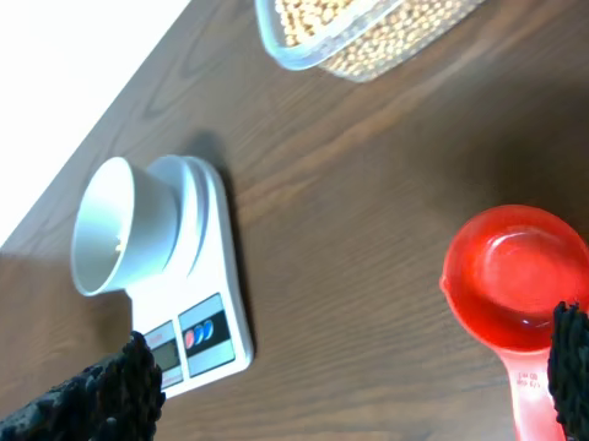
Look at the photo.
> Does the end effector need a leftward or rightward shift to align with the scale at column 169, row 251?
left
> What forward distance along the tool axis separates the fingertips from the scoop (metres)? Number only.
0.08
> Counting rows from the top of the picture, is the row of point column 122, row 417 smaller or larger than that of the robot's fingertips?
larger
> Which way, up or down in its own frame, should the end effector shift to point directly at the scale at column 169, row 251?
down
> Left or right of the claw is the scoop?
right
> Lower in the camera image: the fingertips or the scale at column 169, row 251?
the fingertips
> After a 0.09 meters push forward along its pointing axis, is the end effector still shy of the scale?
yep
